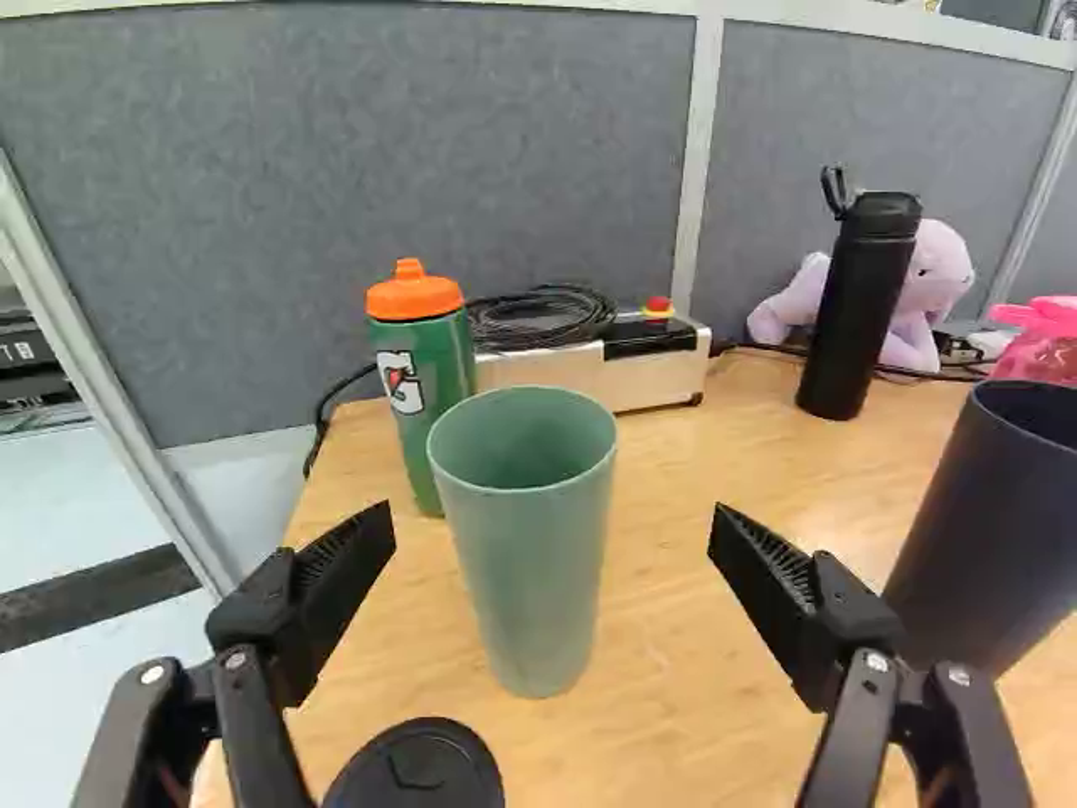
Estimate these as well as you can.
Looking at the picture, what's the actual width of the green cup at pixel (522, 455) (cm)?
6.7
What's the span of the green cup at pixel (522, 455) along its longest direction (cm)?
17.9
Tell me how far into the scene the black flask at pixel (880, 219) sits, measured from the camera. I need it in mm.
397
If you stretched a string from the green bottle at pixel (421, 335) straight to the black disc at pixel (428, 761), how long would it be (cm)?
25.9
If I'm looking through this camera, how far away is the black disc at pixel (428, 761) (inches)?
8.4
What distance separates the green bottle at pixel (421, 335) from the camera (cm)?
29.1
